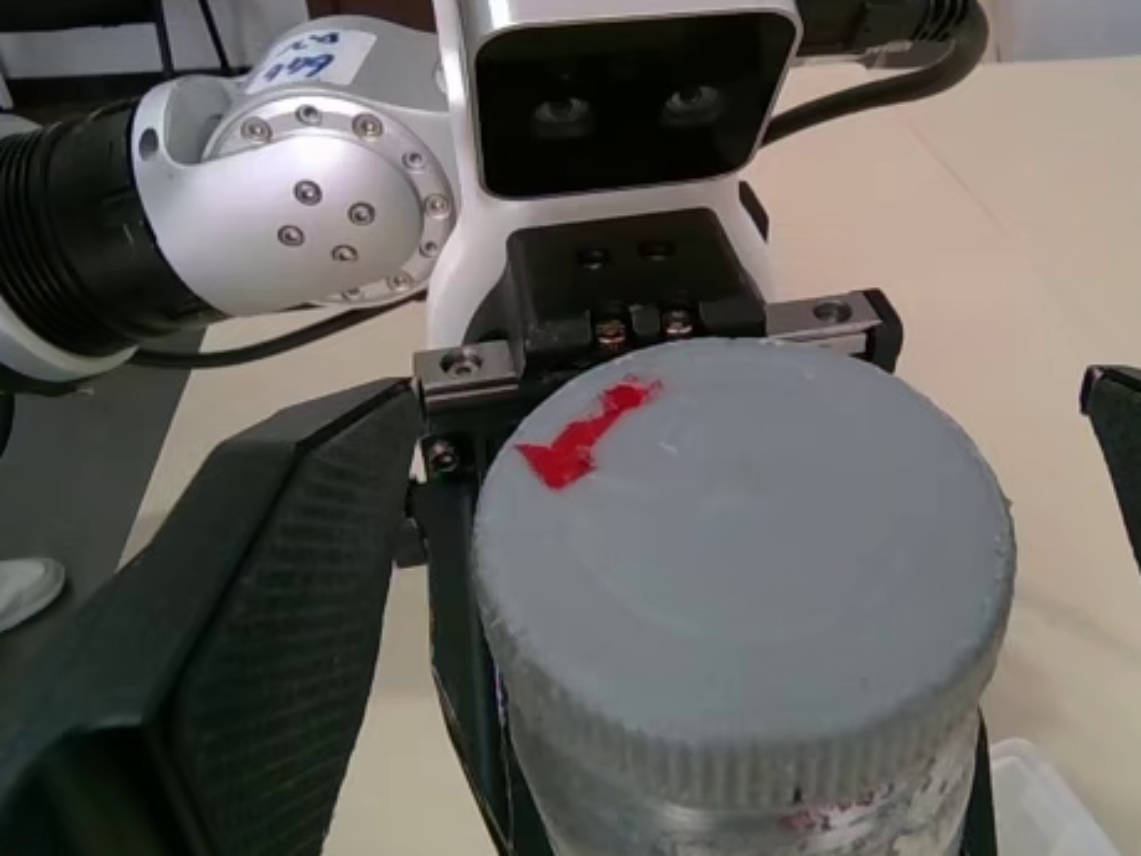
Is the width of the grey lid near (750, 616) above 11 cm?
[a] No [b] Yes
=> [a] No
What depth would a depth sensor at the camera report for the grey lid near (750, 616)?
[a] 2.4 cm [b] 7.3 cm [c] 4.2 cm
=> [b] 7.3 cm
